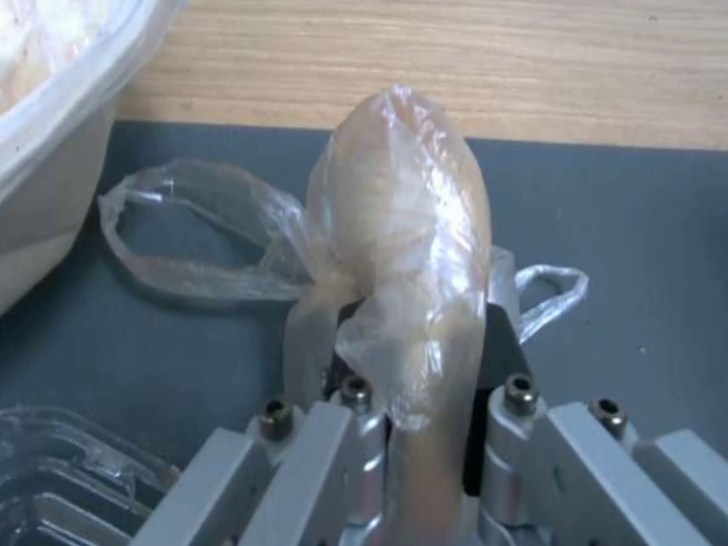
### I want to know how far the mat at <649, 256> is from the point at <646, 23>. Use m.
0.197

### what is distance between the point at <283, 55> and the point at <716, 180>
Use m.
0.246

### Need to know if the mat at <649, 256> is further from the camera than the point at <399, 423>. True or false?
True

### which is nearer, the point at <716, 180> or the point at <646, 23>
point at <716, 180>

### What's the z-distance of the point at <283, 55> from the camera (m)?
0.238

